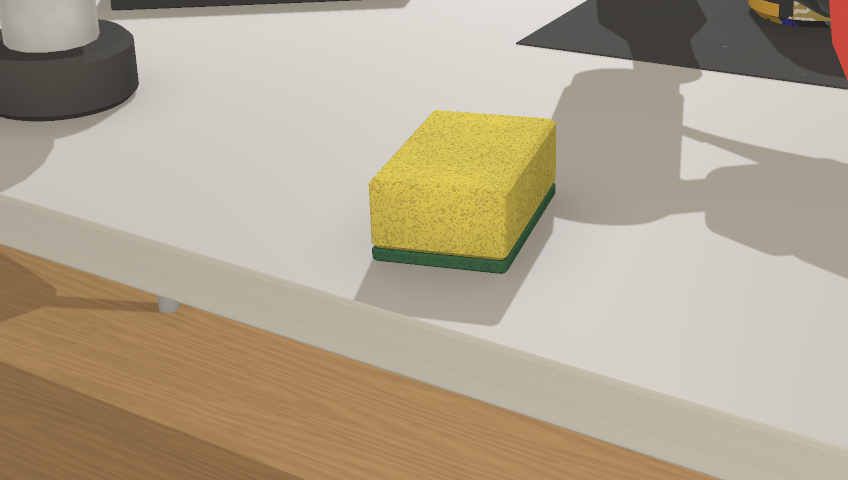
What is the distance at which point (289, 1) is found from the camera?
107.3cm

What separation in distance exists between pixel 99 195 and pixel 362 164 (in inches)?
5.18

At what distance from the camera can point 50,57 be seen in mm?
861

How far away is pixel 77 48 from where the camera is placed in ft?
2.869

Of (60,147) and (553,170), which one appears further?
(60,147)

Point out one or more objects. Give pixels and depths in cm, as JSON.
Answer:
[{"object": "sponge", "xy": [464, 191], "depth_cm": 66.2}]

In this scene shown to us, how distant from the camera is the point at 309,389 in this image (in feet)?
6.511

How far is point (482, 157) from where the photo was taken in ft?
2.275

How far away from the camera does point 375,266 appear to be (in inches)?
26.92

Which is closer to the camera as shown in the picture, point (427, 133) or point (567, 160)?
point (427, 133)

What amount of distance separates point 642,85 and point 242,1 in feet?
1.035

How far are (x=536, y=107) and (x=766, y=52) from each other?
0.540ft

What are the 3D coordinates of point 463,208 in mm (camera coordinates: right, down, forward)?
(17, -13, 664)

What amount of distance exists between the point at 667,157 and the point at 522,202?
13.3 centimetres

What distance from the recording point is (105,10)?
3.520ft

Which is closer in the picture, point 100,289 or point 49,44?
point 49,44

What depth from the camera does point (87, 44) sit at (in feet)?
2.890

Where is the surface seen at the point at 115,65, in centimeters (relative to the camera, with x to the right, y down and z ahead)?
(-17.2, -9.8, 87.6)
